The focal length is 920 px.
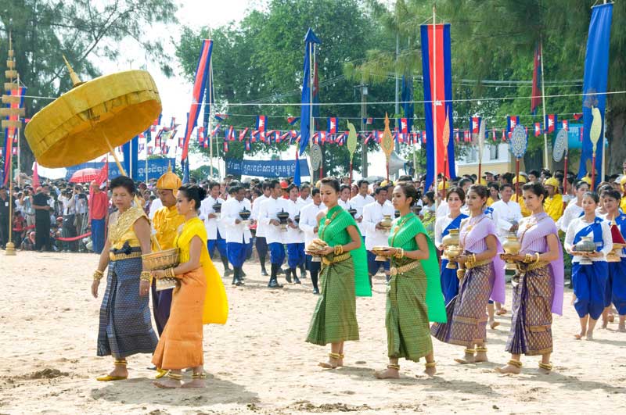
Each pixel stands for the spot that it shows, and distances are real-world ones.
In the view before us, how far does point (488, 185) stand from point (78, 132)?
8566mm

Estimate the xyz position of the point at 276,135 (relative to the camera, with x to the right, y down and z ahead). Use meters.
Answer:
(-1.35, -2.67, 34.00)

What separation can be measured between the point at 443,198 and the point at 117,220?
6.68 meters

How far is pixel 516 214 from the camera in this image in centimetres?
1357

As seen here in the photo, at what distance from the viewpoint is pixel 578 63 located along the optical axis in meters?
19.8

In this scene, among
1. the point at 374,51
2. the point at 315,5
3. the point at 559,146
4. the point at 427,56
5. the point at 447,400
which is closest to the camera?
the point at 447,400

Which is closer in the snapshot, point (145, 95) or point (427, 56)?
point (145, 95)

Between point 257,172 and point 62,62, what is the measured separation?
38.4ft

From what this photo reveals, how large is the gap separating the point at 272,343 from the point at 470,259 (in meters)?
2.57

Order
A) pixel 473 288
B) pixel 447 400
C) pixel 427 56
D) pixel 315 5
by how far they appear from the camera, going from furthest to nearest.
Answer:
1. pixel 315 5
2. pixel 427 56
3. pixel 473 288
4. pixel 447 400

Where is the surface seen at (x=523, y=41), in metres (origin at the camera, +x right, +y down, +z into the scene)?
(4.62, -3.67, 20.17)

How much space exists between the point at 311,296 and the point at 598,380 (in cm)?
694

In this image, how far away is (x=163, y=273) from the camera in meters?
7.11

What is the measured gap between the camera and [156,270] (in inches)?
280

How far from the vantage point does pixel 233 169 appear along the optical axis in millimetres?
32844

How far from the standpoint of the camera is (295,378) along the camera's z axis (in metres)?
7.80

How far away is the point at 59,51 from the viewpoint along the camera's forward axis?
127ft

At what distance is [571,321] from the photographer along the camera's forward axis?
11688mm

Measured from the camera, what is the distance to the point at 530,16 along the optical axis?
65.4 feet

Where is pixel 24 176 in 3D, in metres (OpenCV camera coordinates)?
(-10.78, -1.17, 34.28)

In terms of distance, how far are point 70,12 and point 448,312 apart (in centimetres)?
3412

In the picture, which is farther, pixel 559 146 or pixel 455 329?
pixel 559 146
